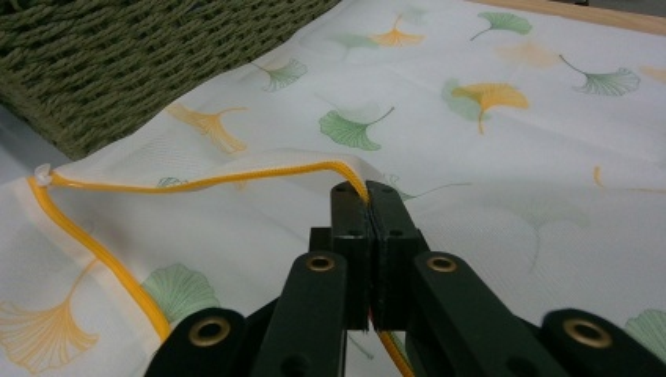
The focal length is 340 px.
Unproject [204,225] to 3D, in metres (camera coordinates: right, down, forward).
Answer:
(-0.079, 0.023, 0.211)

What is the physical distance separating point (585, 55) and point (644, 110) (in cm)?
7.5

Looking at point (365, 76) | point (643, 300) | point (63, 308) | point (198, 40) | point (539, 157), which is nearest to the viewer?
point (643, 300)

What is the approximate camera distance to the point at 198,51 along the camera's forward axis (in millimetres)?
274

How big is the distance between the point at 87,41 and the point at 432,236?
241 mm

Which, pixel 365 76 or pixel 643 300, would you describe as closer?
pixel 643 300

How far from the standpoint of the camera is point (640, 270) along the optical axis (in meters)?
0.171

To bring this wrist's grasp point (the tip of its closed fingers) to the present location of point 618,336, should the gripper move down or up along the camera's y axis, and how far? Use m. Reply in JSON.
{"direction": "down", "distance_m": 0.017}

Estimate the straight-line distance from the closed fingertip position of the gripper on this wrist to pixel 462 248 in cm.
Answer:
10.1

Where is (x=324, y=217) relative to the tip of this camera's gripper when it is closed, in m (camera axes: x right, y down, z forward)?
(-0.013, 0.011, 0.096)

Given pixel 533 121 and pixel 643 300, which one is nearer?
pixel 643 300

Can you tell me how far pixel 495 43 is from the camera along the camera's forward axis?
1.035 feet

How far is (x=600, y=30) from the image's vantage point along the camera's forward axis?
0.312 m

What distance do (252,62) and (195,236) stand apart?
18.6 centimetres

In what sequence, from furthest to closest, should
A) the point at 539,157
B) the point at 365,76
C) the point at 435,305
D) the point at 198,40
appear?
the point at 365,76 → the point at 198,40 → the point at 539,157 → the point at 435,305

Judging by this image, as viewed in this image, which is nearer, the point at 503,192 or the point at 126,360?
the point at 126,360

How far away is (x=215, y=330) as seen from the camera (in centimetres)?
5.9

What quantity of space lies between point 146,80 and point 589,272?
0.304 metres

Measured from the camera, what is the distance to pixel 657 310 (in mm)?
159

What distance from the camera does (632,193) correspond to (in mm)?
201

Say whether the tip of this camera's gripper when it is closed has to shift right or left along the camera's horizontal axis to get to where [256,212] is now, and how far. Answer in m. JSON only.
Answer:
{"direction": "left", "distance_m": 0.056}

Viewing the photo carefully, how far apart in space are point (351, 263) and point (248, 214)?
14.4 cm

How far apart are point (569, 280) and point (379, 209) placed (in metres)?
0.140

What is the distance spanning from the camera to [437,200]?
0.209 meters

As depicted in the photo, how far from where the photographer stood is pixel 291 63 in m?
0.316

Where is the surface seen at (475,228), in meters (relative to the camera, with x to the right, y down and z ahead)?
(0.082, 0.023, 0.195)

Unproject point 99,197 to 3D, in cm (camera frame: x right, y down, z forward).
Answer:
(-15.7, 0.6, 22.9)
